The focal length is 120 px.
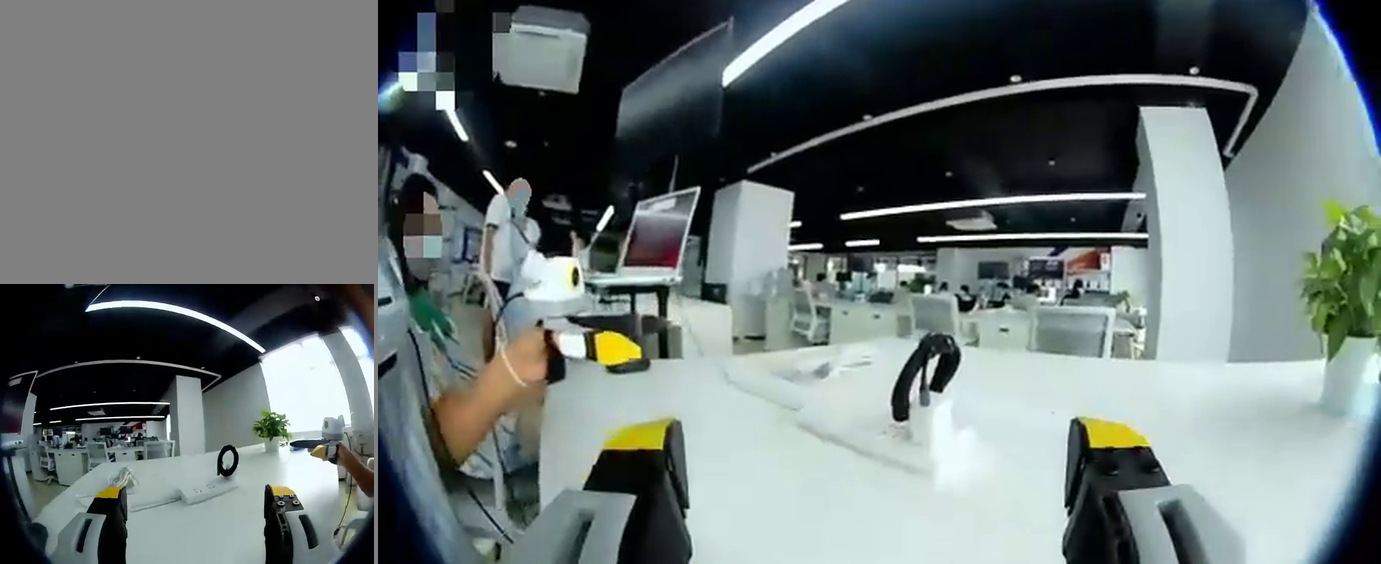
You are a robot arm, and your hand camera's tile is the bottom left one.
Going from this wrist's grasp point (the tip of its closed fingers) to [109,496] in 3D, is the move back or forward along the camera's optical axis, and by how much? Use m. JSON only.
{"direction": "back", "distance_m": 0.050}

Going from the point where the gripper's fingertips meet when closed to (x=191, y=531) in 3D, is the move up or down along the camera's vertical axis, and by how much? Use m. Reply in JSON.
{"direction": "down", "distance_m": 0.137}

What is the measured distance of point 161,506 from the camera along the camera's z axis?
0.878ft

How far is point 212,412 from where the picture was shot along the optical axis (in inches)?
151.39

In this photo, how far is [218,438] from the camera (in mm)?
3669

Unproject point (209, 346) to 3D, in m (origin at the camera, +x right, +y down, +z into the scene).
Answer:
(0.354, -1.855, 2.212)

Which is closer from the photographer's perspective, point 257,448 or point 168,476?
point 168,476

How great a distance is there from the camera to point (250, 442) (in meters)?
2.681

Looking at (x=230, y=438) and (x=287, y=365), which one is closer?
(x=287, y=365)

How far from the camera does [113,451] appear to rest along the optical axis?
1.987m

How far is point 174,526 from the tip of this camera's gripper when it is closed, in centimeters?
15.8

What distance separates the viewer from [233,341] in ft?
6.634

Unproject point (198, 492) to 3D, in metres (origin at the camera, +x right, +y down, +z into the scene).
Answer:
(0.015, 0.166, 0.305)

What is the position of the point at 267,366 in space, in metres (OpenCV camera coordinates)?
(1.664, -1.442, 2.106)

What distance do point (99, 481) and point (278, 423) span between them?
4.043 ft

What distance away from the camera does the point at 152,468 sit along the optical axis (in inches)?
26.53

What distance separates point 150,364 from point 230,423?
2.657 meters

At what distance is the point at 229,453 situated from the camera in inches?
43.25

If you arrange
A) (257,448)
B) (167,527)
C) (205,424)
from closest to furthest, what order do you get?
(167,527)
(257,448)
(205,424)

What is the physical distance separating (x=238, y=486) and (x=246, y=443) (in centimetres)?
265.7

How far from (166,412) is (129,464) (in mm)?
4559

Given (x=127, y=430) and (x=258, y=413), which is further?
(x=127, y=430)

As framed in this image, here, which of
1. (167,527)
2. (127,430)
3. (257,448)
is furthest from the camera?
(127,430)

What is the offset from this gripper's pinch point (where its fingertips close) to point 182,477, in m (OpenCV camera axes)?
(-0.042, 0.153, 0.392)

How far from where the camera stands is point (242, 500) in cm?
26.8

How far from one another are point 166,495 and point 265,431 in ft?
2.964

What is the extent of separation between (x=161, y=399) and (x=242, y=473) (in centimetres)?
498.5
